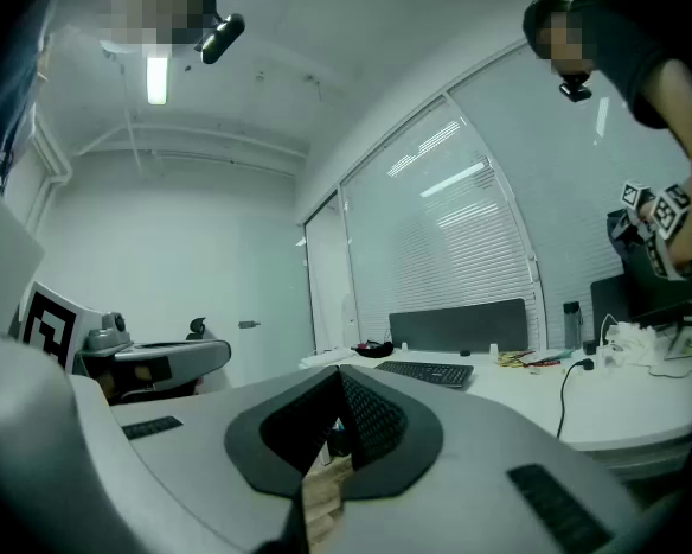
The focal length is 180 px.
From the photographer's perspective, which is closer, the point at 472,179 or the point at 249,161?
the point at 472,179

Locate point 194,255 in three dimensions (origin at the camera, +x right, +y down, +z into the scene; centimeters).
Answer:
(-165.7, -23.3, 160.8)

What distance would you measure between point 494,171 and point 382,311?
109.0cm

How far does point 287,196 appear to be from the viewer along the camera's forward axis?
7.816ft

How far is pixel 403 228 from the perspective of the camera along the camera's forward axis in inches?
44.85

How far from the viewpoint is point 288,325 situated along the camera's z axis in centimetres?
204.0

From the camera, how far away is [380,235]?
130.1 cm

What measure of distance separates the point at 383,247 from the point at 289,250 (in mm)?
1399

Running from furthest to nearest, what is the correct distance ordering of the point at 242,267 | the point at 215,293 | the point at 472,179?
the point at 242,267 > the point at 215,293 > the point at 472,179

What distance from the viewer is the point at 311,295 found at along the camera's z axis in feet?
7.426

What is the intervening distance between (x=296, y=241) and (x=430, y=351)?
2.023m

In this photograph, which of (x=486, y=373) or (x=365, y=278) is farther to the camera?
(x=365, y=278)

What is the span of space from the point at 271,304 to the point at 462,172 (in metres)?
2.126

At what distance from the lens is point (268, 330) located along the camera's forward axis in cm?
190.7

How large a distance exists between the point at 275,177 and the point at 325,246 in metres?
1.421

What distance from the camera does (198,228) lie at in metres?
1.663

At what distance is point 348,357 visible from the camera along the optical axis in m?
1.082

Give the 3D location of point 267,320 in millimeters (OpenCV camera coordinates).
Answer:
(-904, 505, 1923)

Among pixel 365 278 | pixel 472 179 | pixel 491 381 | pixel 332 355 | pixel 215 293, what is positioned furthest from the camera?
pixel 215 293

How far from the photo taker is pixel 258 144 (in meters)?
1.926

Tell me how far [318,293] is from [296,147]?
209.5cm

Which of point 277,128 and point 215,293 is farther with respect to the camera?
point 277,128

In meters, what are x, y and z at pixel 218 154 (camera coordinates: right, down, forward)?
(-1.713, -1.642, 1.814)
